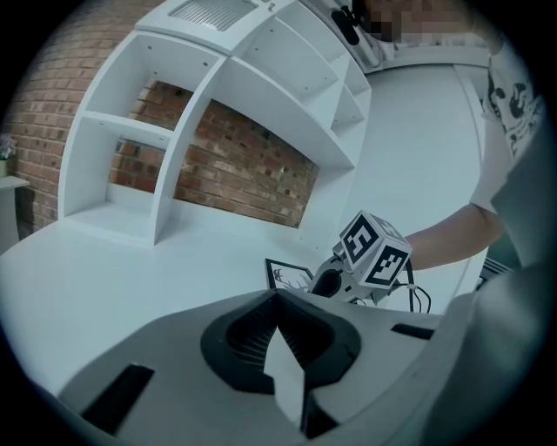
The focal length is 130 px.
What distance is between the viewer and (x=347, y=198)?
64.3 cm

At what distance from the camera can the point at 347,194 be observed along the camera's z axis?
2.101 feet

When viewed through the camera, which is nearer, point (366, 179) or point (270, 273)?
point (270, 273)

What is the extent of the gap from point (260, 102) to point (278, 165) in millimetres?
368

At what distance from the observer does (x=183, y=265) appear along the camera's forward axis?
0.766 feet

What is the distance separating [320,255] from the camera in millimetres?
688

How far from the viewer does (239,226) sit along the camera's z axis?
0.587 metres

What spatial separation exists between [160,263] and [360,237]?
0.350 meters

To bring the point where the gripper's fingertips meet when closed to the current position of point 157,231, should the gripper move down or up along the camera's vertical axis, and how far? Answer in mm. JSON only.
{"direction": "up", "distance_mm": 33}

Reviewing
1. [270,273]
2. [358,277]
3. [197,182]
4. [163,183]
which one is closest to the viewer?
[358,277]

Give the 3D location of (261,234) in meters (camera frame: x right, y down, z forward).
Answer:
(-0.089, 0.062, 0.665)

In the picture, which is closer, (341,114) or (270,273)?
(270,273)

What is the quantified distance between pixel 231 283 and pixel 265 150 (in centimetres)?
64.6

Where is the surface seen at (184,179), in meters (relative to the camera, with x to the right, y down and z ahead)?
(-0.397, -0.181, 0.475)

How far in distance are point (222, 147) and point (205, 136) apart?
8.8 centimetres

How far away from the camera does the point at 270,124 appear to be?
49.7 centimetres

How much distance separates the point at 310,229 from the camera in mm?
786

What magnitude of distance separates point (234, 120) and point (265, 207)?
480mm

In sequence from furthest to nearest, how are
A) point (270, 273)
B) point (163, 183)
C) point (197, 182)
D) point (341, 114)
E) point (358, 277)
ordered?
point (341, 114) → point (197, 182) → point (270, 273) → point (163, 183) → point (358, 277)

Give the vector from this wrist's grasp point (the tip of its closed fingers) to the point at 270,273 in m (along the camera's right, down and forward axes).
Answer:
(-0.031, 0.082, 0.225)

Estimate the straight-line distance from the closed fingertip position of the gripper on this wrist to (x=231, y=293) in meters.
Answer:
0.166

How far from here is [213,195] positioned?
569mm

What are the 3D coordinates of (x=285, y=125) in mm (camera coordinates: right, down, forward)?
(29, -404, 471)

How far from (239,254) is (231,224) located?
0.219m

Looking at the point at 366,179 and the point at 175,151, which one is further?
the point at 366,179

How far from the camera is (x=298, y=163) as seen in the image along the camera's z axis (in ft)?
2.604

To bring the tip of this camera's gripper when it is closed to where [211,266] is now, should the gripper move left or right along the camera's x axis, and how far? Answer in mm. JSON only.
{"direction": "left", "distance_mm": 160}
